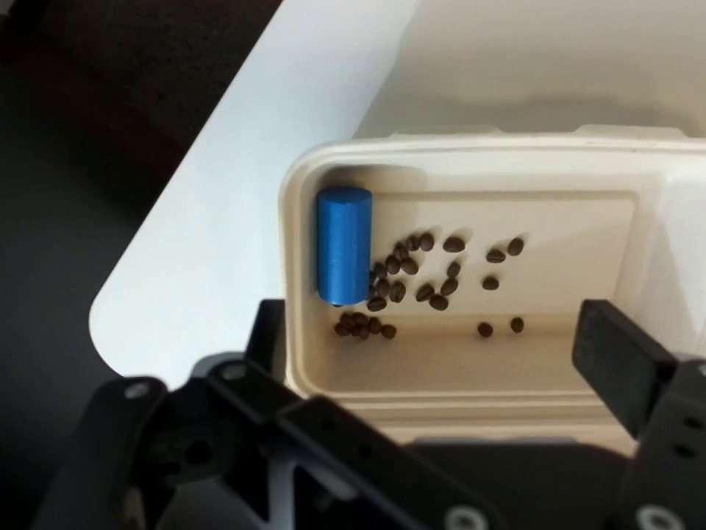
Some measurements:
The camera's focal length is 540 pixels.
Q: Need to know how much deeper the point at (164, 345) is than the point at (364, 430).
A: around 10.0 inches
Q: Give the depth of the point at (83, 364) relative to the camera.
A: around 24.7 inches
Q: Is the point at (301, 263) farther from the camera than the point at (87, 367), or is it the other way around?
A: the point at (87, 367)
